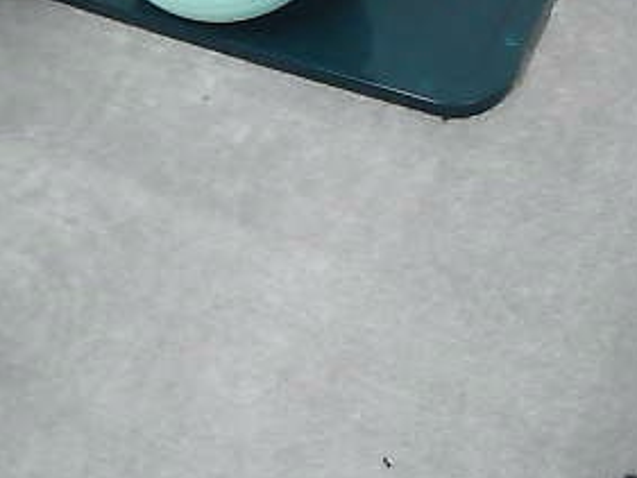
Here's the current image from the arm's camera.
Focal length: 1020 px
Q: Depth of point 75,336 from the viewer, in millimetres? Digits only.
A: 396
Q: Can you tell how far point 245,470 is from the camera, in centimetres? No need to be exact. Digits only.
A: 37
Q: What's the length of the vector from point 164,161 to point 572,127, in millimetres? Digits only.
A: 168
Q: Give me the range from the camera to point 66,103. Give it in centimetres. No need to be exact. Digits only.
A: 45
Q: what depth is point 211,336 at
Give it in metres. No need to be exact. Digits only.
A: 0.39
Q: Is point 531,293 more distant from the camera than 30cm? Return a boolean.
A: True
